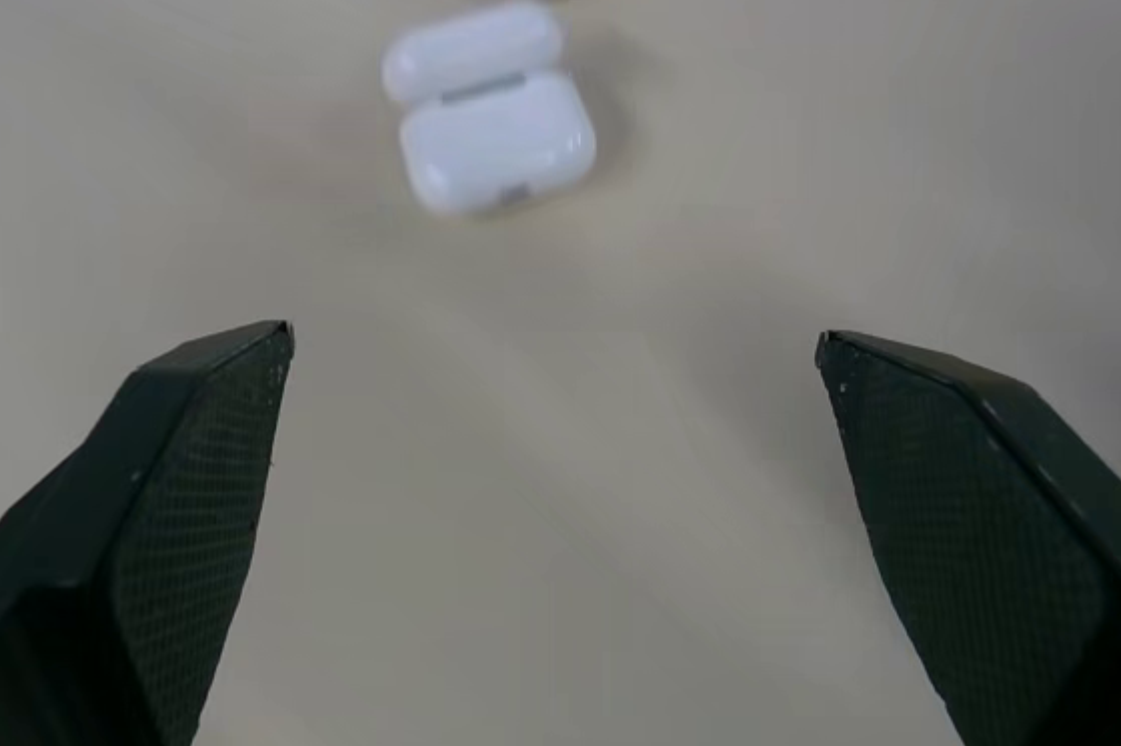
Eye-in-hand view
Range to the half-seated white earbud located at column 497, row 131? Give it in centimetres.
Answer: 20.7 centimetres
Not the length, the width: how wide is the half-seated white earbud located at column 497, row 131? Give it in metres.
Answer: 0.049 metres
